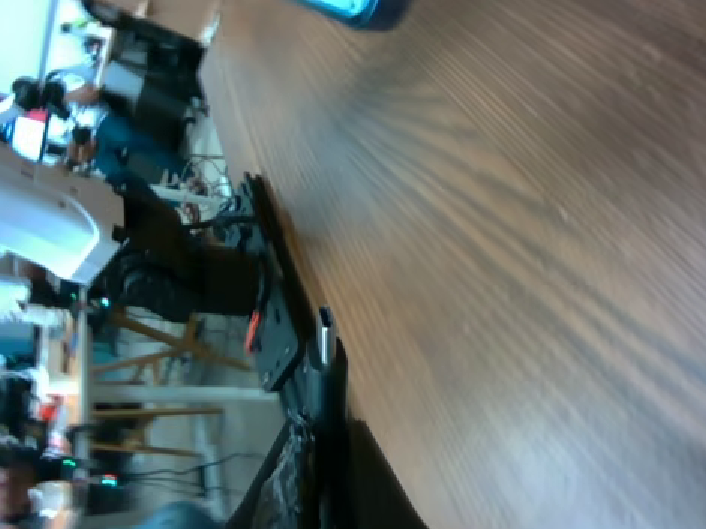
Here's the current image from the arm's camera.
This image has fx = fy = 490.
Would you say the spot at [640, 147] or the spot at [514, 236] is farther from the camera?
spot at [514, 236]
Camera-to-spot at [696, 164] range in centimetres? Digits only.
20.5
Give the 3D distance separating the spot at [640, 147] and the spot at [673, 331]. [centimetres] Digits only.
8.4
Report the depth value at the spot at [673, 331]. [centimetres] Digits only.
20.2
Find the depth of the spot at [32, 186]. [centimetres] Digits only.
30.2
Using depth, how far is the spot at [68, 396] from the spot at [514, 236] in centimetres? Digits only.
183.1
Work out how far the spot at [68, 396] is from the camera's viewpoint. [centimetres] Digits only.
166.5
